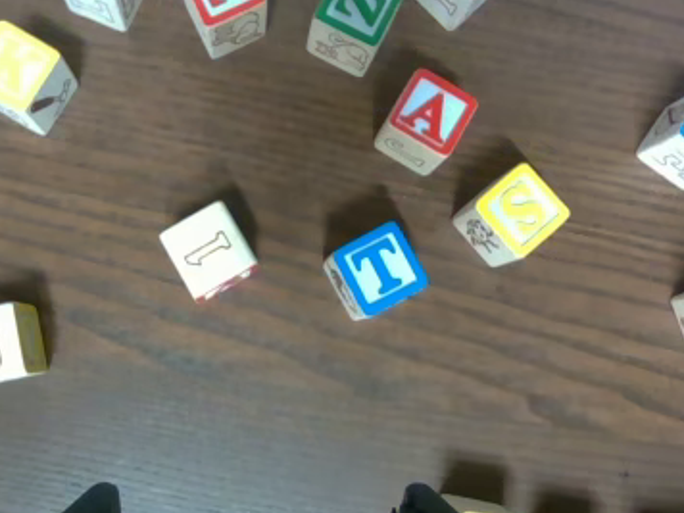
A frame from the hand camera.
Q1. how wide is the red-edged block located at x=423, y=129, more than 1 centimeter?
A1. Yep

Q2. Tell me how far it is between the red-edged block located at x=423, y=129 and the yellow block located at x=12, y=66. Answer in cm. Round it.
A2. Roughly 17 centimeters in a straight line.

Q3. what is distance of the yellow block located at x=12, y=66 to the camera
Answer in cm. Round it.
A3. About 26 centimeters.

